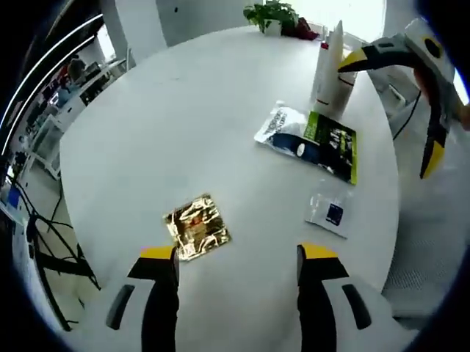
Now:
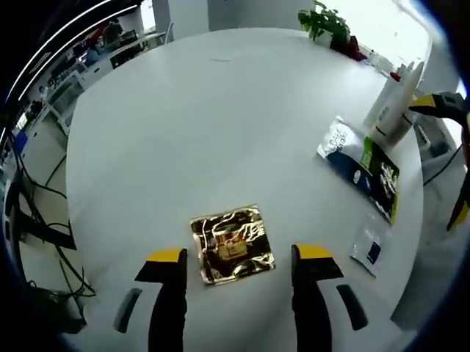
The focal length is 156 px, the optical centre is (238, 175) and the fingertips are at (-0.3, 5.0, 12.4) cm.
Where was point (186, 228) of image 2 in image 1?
[161, 222]
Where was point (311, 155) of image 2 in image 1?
[253, 141]
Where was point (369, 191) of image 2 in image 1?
[317, 159]
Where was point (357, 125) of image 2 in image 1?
[301, 103]
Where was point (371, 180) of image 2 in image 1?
[319, 148]
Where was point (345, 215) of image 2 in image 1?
[292, 186]
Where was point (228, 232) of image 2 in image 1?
[191, 217]
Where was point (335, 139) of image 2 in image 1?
[275, 122]
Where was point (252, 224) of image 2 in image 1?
[208, 208]
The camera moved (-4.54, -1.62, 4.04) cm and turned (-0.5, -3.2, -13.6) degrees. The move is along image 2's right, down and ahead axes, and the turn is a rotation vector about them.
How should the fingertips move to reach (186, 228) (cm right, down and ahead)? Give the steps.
Same point in image 1: (161, 222)
Lens distortion: noticeable, but triangulation still works here
With the camera's turn undone = (161, 222) rotated by (0.5, 3.2, 13.6) degrees = (163, 201)
Disparity in y = 201 - 228 = -27 px
Pixels from centre = 201 - 175 = 26 px
Depth = (focal length * move down - pixels from centre * move ahead) / disparity = (156 * (-1.62) - 26 * 4.04) / (-27) = (-252.72 - 105.04) / (-27) = -357.76 / (-27) = 13.3 cm
Right of the camera ≈ -4.8 cm
Down from the camera ≈ 4.9 cm
From the fingertips = (right, down, depth) - fingertips = (-4.8, 4.9, 13.3) - (-0.3, 5.0, 12.4) = (-4.5, -0.1, 0.9) cm
If I closed now, would that point be between the fingertips? maybe
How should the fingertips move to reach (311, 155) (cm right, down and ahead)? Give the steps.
Same point in image 1: (253, 141)
Lens distortion: too large to triangulate
Depth by eye ≈ 17.1 cm
Right of the camera ≈ 8.8 cm
Down from the camera ≈ -2.5 cm
From the fingertips = (right, down, depth) - fingertips = (8.8, -2.5, 17.1) - (-0.3, 5.0, 12.4) = (9.1, -7.5, 4.7) cm
If I closed now, would that point be between the fingertips? no
